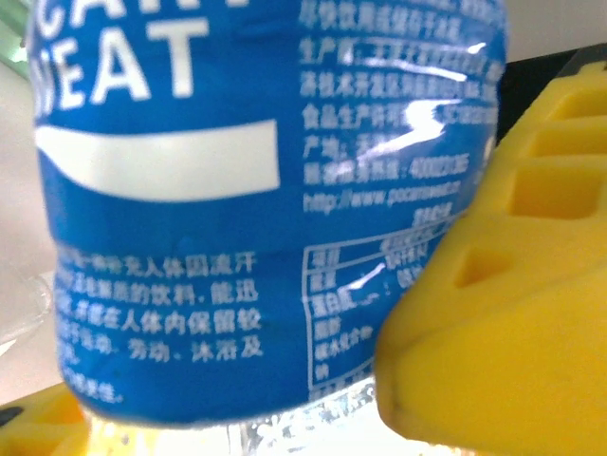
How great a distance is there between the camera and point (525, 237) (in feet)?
0.136

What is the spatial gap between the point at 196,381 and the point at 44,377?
1.046 ft

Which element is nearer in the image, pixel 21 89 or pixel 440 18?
pixel 440 18

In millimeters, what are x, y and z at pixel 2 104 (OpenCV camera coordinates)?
(-320, -131, 392)

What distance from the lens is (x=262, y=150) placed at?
0.153 ft

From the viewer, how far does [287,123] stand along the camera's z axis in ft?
0.161

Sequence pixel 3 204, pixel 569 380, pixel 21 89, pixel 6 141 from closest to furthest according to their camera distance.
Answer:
pixel 569 380, pixel 3 204, pixel 6 141, pixel 21 89

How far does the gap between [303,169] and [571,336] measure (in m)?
0.036

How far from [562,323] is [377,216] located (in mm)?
23

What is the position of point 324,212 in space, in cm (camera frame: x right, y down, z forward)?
(0.3, -0.2, 5.1)

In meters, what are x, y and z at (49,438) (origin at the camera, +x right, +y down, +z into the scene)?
(-0.040, 0.033, 0.059)

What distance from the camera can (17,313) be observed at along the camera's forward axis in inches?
9.81

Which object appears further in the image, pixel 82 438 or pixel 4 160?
pixel 4 160

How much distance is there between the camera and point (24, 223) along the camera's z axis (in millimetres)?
340

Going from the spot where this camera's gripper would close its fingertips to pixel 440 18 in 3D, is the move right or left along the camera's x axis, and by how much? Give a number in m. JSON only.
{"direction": "right", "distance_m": 0.017}

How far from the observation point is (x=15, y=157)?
370 millimetres

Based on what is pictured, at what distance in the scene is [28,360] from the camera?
28.5 centimetres

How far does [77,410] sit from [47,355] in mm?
292

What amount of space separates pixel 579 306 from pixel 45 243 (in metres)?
0.410

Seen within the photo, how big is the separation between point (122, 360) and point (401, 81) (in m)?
0.051

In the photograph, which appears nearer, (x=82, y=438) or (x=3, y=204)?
(x=82, y=438)

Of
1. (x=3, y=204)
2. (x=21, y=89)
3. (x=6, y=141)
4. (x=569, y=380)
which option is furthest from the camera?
(x=21, y=89)

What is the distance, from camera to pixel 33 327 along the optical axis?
0.849ft

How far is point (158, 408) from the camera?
0.048 meters

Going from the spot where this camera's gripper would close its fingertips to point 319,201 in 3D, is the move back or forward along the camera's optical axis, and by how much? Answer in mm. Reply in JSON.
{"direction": "back", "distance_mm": 42}

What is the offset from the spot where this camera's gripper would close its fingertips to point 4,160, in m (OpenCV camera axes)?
(-0.294, -0.101, 0.267)

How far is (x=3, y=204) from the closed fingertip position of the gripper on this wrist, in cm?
37.0
